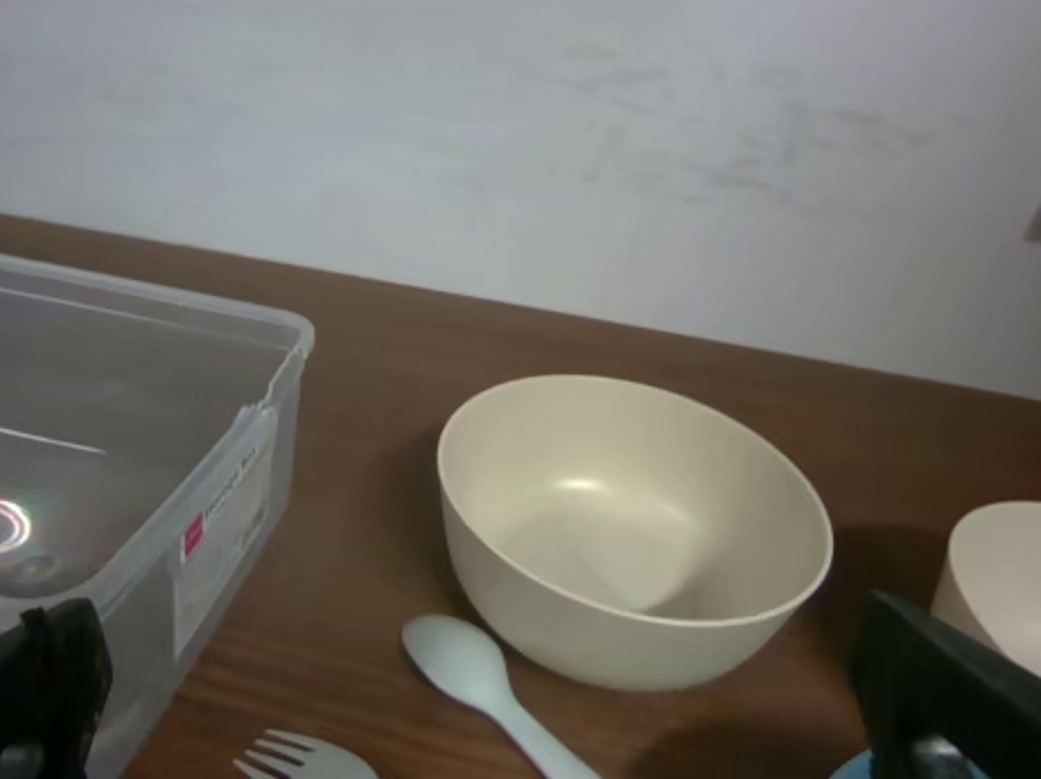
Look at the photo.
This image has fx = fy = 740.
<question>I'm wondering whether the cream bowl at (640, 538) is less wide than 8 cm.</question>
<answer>No.</answer>
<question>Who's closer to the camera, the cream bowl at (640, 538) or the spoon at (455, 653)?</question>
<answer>The spoon.</answer>
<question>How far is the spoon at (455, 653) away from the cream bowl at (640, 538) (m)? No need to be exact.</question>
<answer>0.13 m.</answer>
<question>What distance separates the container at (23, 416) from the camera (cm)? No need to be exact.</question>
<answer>38 cm.</answer>
